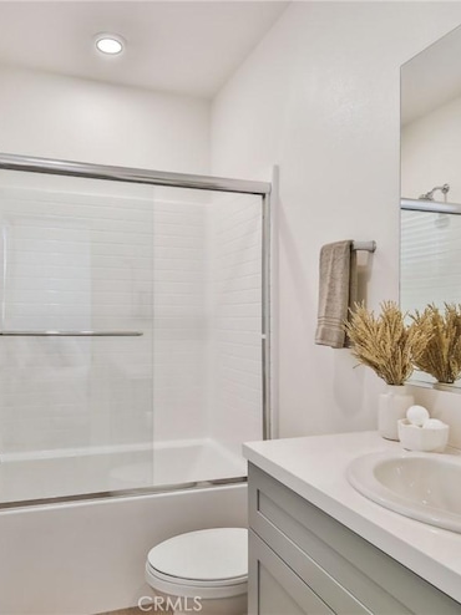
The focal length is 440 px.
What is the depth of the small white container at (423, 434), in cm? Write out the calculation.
Endpoints: (398, 434), (449, 434)
Real size ~ 13.7 cm
Size in the image = 449 - 398 = 51 px
Distance = focal length * real size / size in the image = 440 * 13.7 / 51 = 118.2 cm
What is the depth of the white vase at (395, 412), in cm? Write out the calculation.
Endpoints: (404, 385), (382, 437)
Real size ~ 17.1 cm
Size in the image = sqrt((404 - 382)**2 + (437 - 385)**2) = 56 px
Distance = focal length * real size / size in the image = 440 * 17.1 / 56 = 134.4 cm
